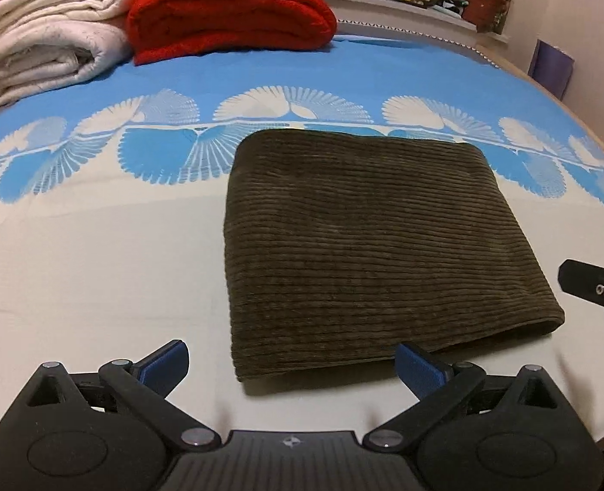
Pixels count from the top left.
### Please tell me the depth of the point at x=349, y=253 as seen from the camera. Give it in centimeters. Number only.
25.3

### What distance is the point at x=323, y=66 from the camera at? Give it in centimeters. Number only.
70.8

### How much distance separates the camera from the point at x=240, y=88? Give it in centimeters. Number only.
59.1

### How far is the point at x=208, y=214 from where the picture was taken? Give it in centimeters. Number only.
35.5

